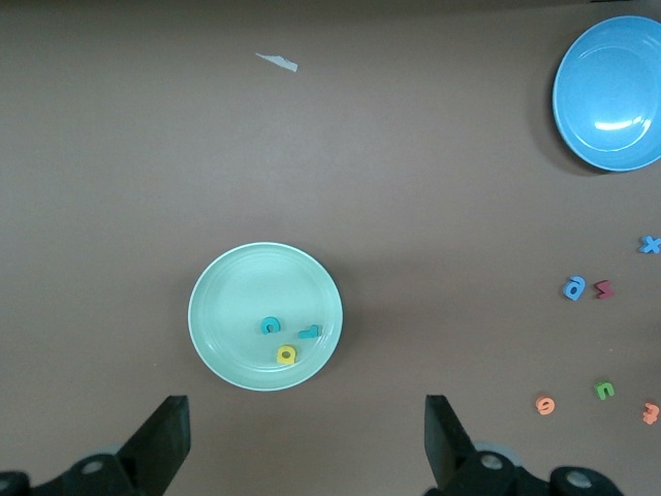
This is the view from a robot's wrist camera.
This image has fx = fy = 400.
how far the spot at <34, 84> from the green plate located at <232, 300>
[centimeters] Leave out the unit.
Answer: 35.8
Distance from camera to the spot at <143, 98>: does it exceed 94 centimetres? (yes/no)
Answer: No.
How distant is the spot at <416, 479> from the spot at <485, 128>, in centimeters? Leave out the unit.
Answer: 51.4
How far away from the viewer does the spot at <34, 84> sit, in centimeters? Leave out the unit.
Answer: 48.6
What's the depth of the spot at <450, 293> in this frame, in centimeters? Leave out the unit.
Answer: 56.0
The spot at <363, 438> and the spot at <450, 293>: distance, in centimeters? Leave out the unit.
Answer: 24.4
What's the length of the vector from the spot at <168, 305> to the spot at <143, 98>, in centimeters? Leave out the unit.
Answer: 26.6
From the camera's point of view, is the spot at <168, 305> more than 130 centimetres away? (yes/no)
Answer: No.
